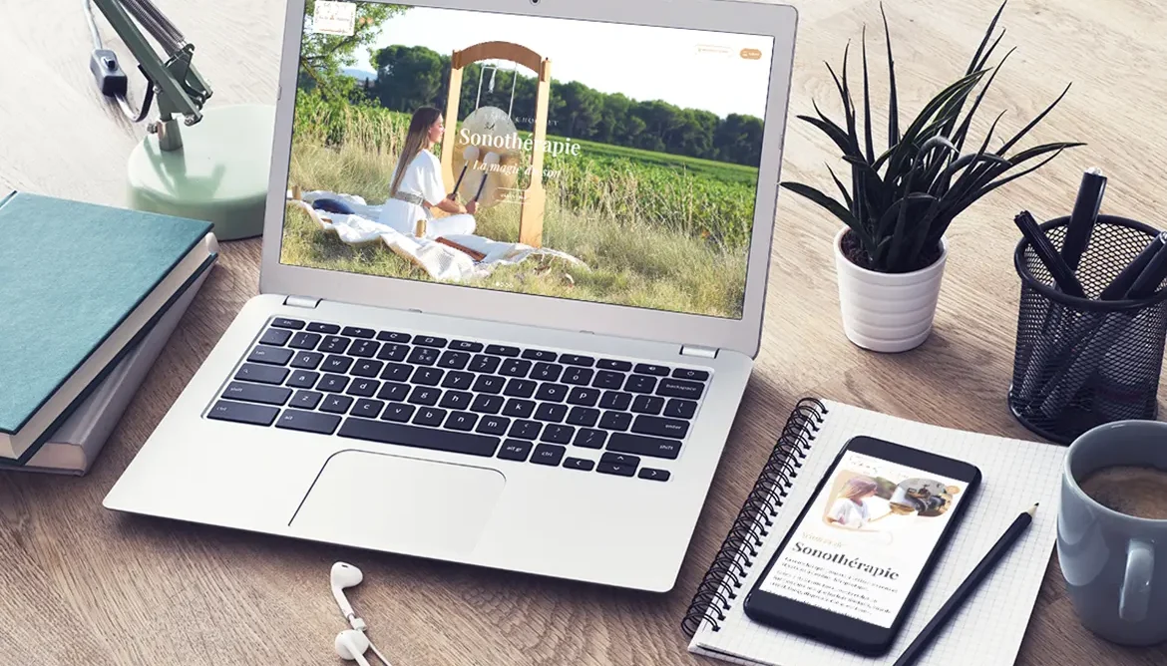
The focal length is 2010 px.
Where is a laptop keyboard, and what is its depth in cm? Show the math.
Pixel: (467, 399)
Edges: (235, 375), (691, 420)
Size in the image = sqrt((691 - 235)^2 + (420 - 375)^2) = 458 px
Physical size ≈ 29.2 cm
Distance from the camera = focal length * physical size / size in the image = 2010 * 29.2 / 458 = 128.1 cm
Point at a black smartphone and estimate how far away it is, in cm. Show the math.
Pixel: (865, 544)
Edges: (790, 631), (942, 457)
Size in the image = sqrt((942 - 790)^2 + (631 - 457)^2) = 231 px
Physical size ≈ 13.4 cm
Distance from the camera = focal length * physical size / size in the image = 2010 * 13.4 / 231 = 116.6 cm
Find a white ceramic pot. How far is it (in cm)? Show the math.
Pixel: (887, 302)
Edges: (839, 292), (935, 314)
Size in the image = sqrt((935 - 839)^2 + (314 - 292)^2) = 98 px
Physical size ≈ 6.4 cm
Distance from the camera = focal length * physical size / size in the image = 2010 * 6.4 / 98 = 131.3 cm
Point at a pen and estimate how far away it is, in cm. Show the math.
Pixel: (1083, 217)
Edges: (1069, 268), (1097, 169)
Size in the image = sqrt((1097 - 1069)^2 + (268 - 169)^2) = 103 px
Physical size ≈ 6.3 cm
Distance from the camera = focal length * physical size / size in the image = 2010 * 6.3 / 103 = 122.9 cm
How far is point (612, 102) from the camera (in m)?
1.320
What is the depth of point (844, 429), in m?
1.258
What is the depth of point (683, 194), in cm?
130.5
